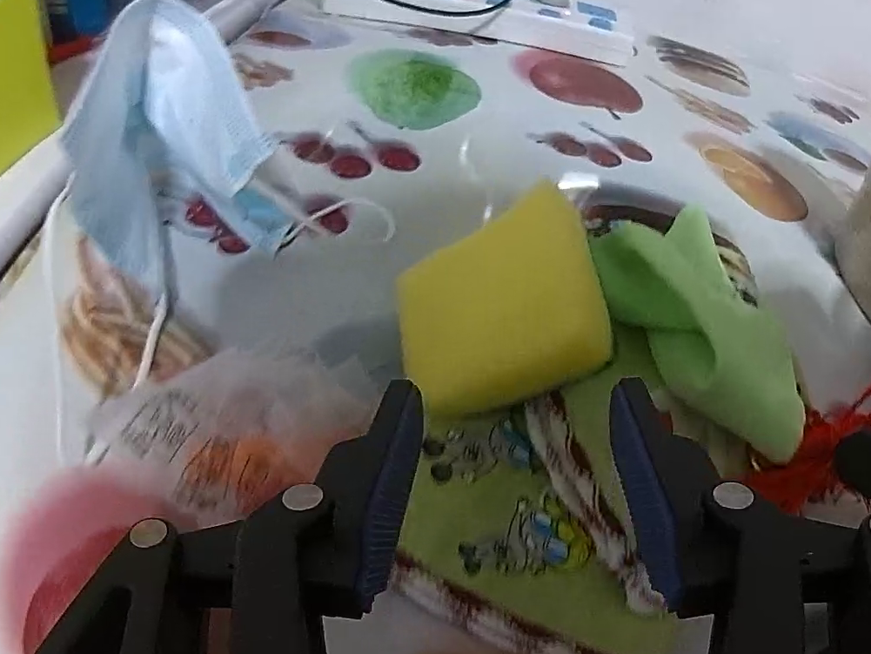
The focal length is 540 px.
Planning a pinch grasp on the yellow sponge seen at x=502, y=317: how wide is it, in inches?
About 2.3in, judging by the image.
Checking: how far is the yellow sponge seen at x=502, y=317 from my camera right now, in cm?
Maybe 13.7cm.
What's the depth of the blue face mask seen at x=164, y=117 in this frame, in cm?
16.0cm.
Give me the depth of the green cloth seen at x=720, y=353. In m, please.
It's about 0.132m away.
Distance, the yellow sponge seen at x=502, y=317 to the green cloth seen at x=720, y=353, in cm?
They're about 5.8cm apart.
